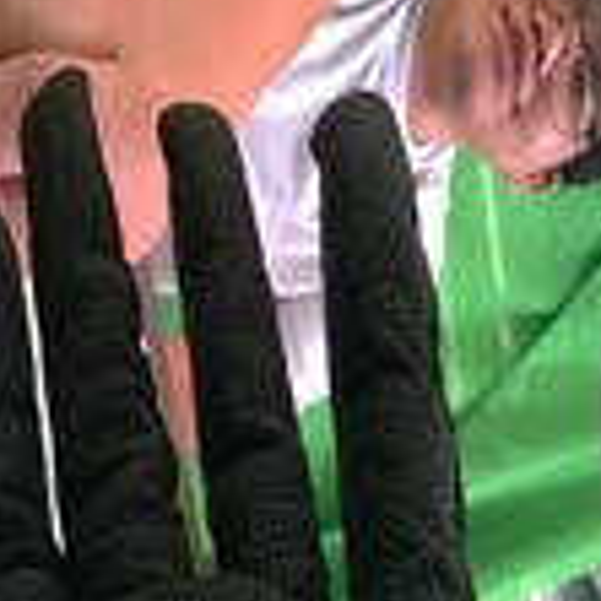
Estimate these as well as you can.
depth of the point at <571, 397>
Approximately 143 cm.
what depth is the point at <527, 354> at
Approximately 142 cm.
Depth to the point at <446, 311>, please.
Approximately 141 cm.
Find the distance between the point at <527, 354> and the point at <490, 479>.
Approximately 18 cm.
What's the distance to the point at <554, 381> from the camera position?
Approximately 143 cm.
